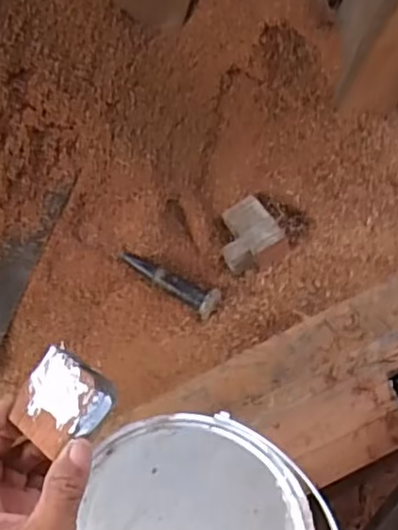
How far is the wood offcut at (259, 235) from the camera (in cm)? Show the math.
Endpoints: (231, 206), (268, 266)
Actual span ≈ 10.6 cm
Span in pixels = √((268 − 231)² + (266 − 206)²) = 70 px
Focal length ≈ 640 px
Depth = focal length × actual span / span in pixels = 640 × 10.6 / 70 = 96.9 cm
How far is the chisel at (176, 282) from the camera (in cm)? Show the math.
Endpoints: (122, 252), (210, 316)
Actual span ≈ 16.1 cm
Span in pixels = √((210 − 122)² + (316 − 252)²) = 109 px
Depth = focal length × actual span / span in pixels = 640 × 16.1 / 109 = 94.5 cm
